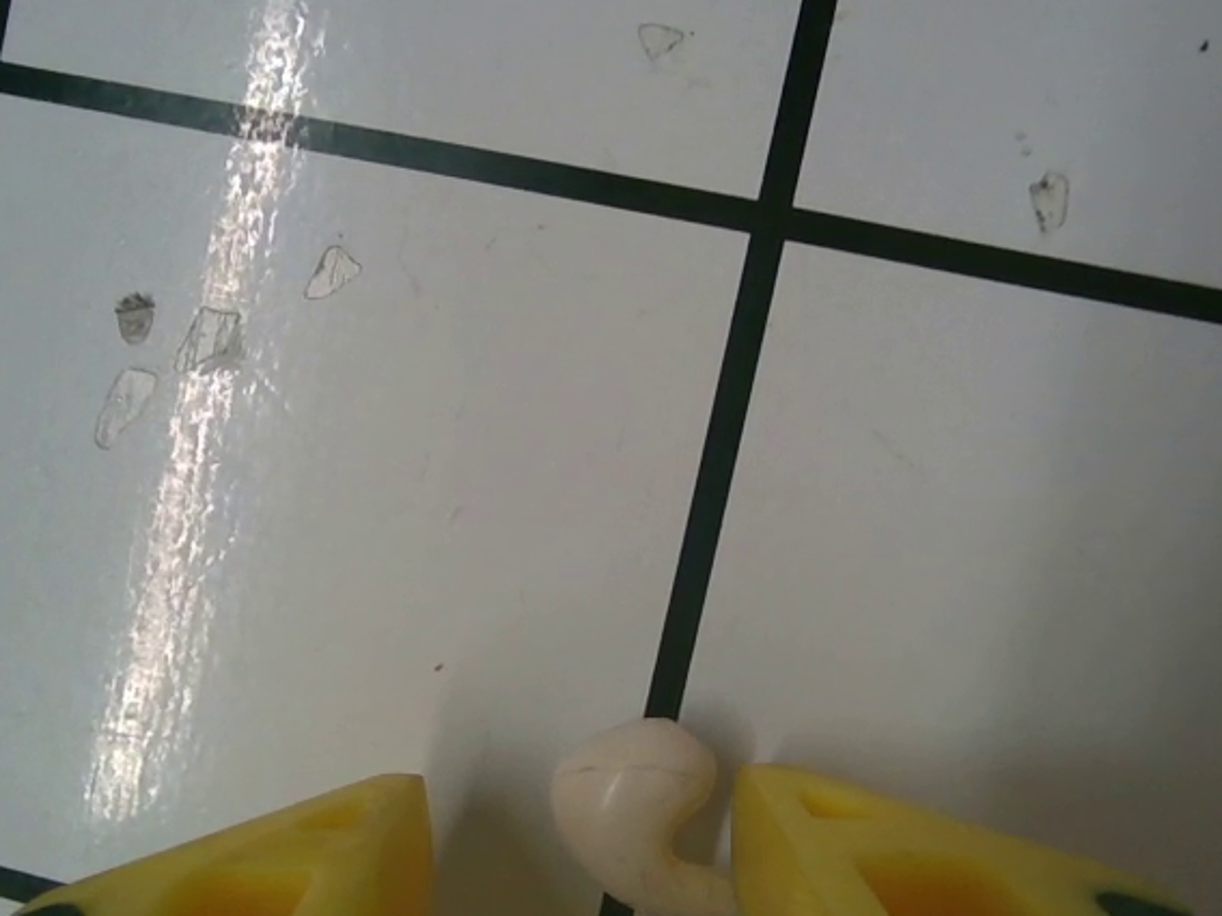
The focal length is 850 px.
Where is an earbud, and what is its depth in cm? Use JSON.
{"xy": [634, 800], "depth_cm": 9.4}
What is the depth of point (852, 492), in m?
0.098
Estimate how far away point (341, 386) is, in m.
0.103
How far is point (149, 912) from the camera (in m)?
0.064
